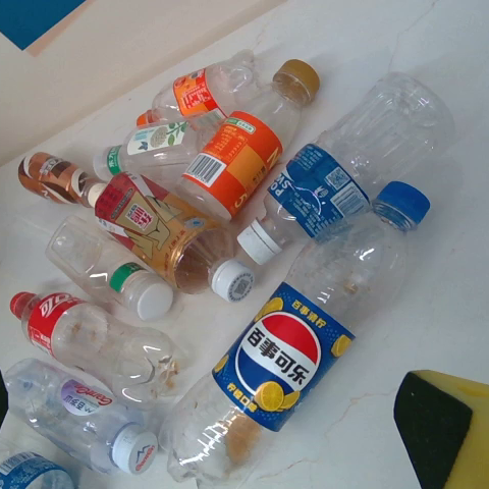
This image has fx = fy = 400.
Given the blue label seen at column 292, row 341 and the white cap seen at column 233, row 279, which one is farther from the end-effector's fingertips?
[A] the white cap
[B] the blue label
[A] the white cap
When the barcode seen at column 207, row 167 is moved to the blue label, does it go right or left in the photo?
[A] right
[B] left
[A] right
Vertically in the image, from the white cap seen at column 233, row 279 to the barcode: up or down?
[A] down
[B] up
[B] up
